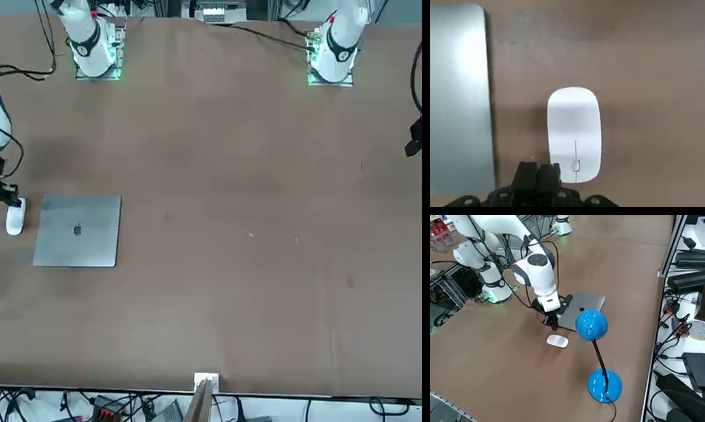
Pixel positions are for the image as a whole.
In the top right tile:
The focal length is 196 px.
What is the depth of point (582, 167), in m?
0.221
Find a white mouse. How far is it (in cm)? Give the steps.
Pixel: (574, 135)
Edges: (572, 87), (576, 183)
Apparent size = sqrt((576 - 572)^2 + (183 - 87)^2) = 96 px
True size ≈ 11.0 cm
Distance = focal length * true size / apparent size = 196 * 11.0 / 96 = 22.5 cm
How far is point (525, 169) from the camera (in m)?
0.134
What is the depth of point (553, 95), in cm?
21.4
